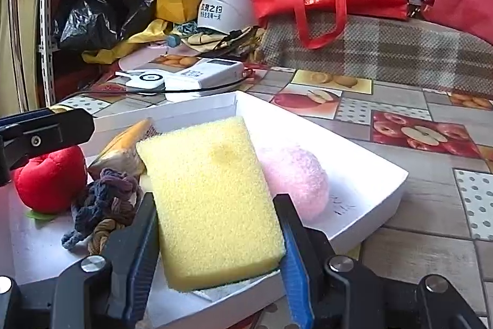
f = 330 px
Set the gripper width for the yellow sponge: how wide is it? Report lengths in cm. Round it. 4cm
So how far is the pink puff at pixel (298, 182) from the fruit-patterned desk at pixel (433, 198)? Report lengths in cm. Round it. 16cm
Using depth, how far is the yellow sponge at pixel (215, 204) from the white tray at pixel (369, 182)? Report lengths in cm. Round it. 21cm
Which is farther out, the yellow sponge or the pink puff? The pink puff
